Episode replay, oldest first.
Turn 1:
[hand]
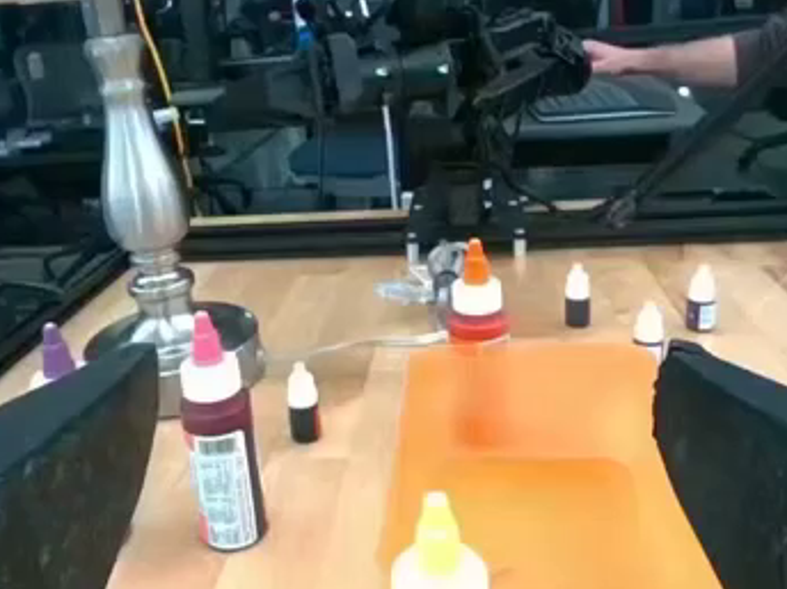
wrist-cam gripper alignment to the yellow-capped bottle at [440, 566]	1.6 cm to the right / 9.4 cm down.
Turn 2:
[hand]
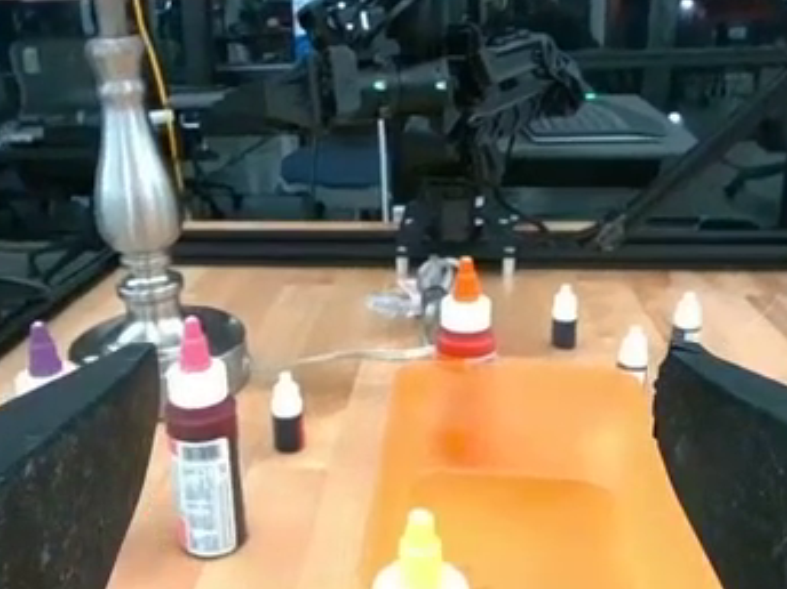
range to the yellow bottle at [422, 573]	20.1 cm.
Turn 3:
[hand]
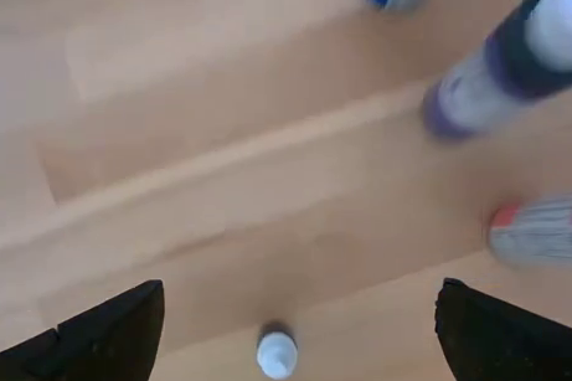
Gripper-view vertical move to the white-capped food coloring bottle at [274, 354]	Down.
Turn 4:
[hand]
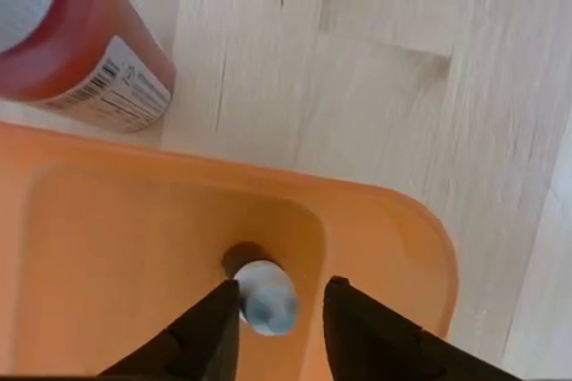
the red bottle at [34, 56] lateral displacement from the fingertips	4.2 cm to the left.
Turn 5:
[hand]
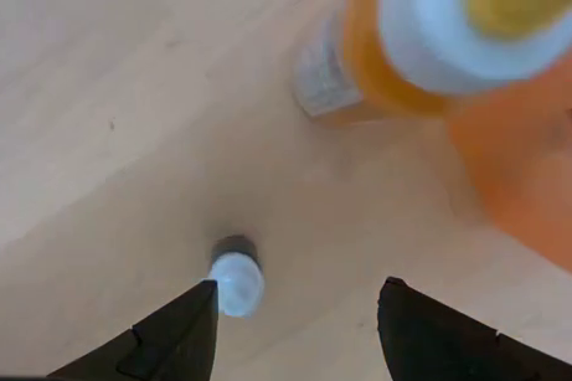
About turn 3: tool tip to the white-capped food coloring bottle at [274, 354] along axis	4.8 cm.
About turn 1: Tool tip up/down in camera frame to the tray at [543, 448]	Down.
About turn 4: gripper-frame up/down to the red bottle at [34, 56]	5.9 cm up.
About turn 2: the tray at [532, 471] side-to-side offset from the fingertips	9.5 cm to the right.
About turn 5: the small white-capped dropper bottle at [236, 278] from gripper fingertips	2.9 cm.
